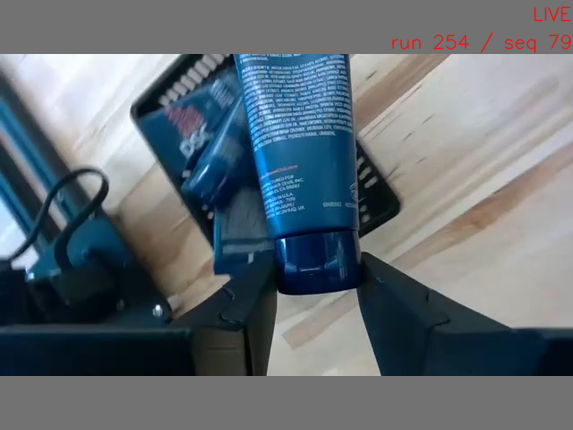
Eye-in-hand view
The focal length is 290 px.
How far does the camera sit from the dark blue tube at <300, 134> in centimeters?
That's 9.4 centimetres.

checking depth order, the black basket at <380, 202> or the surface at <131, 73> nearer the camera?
The black basket at <380, 202>.

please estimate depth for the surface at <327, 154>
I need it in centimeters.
The camera is 9.3 centimetres from the surface at <327, 154>.

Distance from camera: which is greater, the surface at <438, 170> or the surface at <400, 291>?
The surface at <438, 170> is farther.

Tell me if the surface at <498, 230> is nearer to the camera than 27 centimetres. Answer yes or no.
Yes.

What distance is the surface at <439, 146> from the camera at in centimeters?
It's roughly 20.3 centimetres from the lens.

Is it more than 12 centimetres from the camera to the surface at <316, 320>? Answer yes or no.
Yes.

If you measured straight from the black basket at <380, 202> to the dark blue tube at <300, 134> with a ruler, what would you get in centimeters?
~9.4 centimetres

